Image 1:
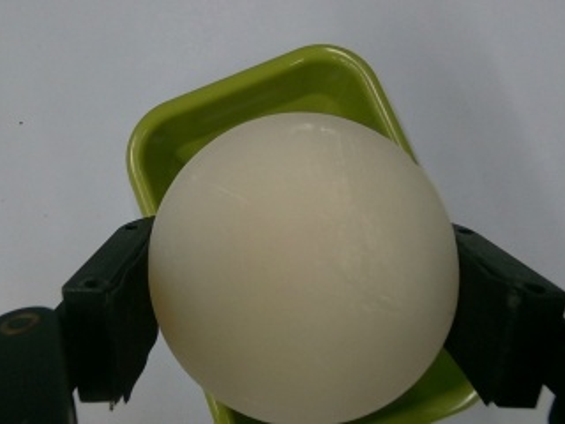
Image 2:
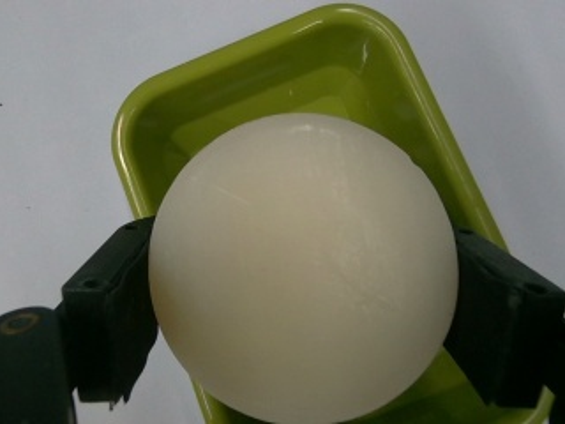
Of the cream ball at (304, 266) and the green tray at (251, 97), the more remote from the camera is the green tray.
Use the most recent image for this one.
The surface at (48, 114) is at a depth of 15.0 centimeters.
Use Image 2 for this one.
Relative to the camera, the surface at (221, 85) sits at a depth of 11.9 centimeters.
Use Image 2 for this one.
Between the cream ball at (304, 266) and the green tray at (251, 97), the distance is 8.1 centimeters.
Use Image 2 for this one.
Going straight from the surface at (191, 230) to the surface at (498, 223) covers 11.8 centimeters.
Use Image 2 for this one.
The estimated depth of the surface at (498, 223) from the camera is 14.2 centimeters.
